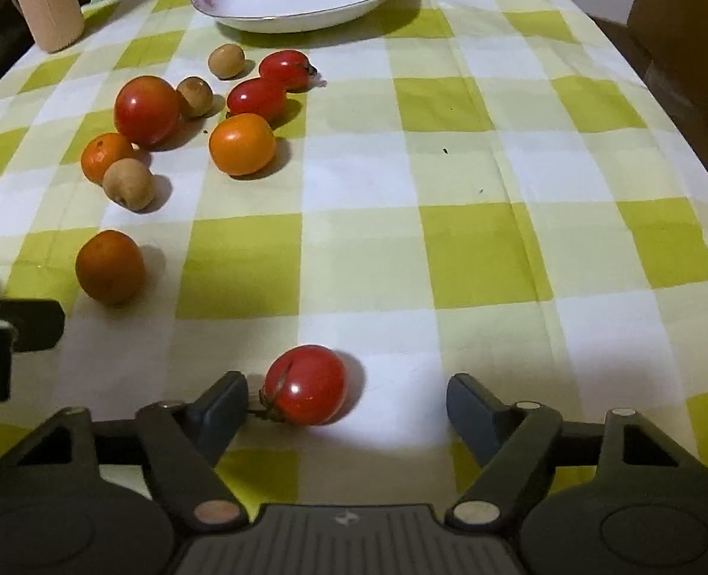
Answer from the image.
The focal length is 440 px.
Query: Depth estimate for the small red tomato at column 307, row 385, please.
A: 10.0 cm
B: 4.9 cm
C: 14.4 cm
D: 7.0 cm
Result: C
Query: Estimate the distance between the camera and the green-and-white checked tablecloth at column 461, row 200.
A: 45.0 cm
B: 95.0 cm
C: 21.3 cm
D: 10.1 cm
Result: C
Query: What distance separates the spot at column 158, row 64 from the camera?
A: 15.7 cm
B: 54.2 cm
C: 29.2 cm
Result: C
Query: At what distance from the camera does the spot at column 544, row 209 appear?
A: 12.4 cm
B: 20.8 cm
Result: B
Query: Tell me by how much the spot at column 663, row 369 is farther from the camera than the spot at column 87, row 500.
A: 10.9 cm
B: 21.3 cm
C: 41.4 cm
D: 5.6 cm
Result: A
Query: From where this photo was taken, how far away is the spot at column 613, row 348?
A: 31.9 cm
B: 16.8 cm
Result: B
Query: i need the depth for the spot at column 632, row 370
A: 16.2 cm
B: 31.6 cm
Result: A
